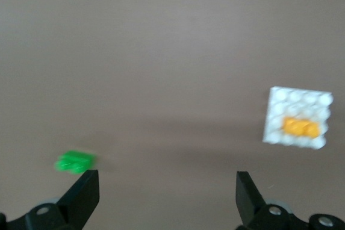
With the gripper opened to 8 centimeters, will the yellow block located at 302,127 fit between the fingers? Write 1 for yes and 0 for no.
1

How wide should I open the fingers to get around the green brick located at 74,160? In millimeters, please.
My estimate is 53 millimeters.

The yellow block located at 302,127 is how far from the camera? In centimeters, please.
Depth: 47.9 centimeters.

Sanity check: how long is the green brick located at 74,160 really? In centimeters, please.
Somewhere around 8.3 centimeters.

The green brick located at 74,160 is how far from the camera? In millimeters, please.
That's 529 millimeters.

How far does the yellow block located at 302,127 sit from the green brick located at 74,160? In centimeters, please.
My estimate is 50.4 centimeters.

